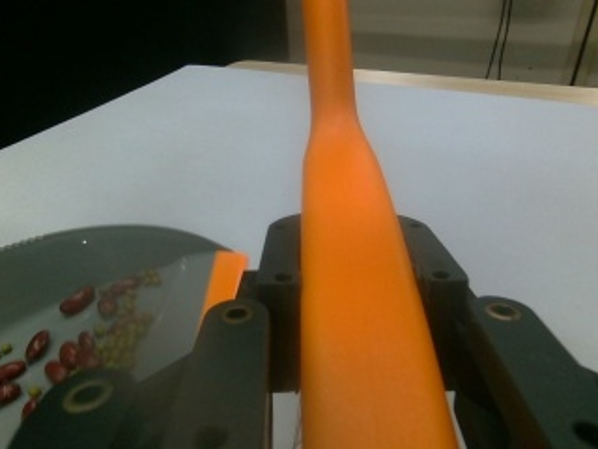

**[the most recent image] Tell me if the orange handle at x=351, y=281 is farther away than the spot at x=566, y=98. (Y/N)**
N

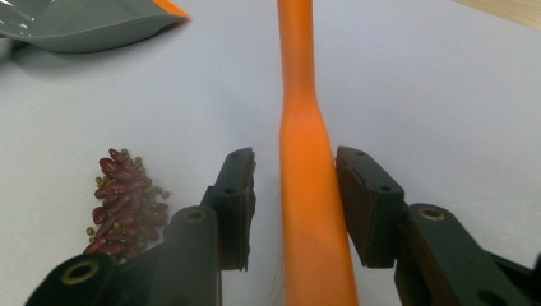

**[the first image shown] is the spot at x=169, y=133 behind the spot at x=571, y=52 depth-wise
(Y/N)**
N

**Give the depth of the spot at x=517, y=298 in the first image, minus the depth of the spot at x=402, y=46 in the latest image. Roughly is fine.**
-66 millimetres

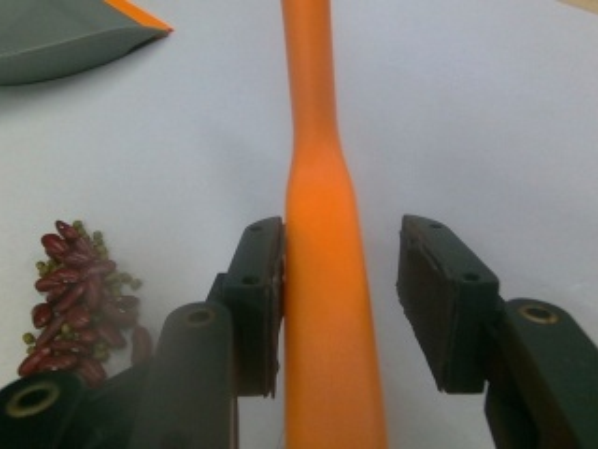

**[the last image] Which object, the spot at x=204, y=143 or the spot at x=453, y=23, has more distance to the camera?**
the spot at x=453, y=23

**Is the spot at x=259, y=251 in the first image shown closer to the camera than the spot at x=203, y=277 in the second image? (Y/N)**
N

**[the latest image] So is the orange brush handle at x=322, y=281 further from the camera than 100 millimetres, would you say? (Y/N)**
N

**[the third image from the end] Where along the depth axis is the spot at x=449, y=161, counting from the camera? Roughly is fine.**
282 millimetres

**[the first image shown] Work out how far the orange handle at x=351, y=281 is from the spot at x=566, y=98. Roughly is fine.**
419 millimetres

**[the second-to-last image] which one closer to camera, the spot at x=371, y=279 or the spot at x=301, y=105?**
the spot at x=301, y=105

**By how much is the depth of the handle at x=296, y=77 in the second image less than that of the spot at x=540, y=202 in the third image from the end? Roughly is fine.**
129 millimetres

